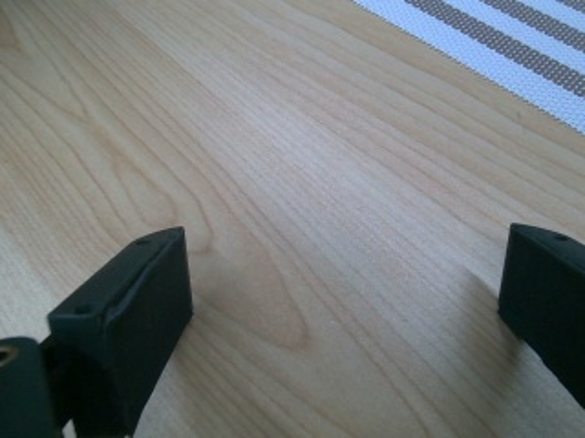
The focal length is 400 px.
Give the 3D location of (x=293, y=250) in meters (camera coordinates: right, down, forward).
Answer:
(0.000, 0.009, 0.109)

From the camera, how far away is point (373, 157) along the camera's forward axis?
0.403ft

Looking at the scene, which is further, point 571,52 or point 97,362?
point 571,52

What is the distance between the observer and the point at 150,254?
0.245ft

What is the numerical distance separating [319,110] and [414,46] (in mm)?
49

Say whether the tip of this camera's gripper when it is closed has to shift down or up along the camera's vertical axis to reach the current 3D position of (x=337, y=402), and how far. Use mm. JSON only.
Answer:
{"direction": "down", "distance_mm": 35}

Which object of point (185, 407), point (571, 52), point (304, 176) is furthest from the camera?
point (571, 52)

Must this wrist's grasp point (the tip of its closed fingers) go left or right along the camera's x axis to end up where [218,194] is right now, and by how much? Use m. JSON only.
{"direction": "left", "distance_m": 0.037}

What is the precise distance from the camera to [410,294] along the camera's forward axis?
0.101 m

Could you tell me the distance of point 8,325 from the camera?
103mm

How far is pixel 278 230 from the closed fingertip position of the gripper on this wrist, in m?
0.019

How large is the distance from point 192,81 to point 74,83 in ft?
0.138

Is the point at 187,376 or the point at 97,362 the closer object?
the point at 97,362

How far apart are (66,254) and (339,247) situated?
0.244 ft

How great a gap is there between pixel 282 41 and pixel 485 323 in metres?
0.121

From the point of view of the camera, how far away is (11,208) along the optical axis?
0.392ft

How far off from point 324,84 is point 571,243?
94mm

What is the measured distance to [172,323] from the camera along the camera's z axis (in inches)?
3.16

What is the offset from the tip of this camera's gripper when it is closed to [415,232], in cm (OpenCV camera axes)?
(2.0, -0.3, -0.2)

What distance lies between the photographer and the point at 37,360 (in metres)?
0.054

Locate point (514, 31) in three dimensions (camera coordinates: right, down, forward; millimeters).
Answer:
(87, -73, 149)

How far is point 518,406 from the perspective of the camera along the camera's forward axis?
0.087 metres

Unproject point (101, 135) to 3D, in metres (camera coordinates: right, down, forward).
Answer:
(-0.062, -0.027, 0.131)

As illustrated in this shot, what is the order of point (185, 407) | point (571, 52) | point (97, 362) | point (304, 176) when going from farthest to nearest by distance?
point (571, 52) → point (304, 176) → point (185, 407) → point (97, 362)

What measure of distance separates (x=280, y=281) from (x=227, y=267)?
1.5 centimetres

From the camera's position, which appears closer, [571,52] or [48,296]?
[48,296]

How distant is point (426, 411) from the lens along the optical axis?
88 mm
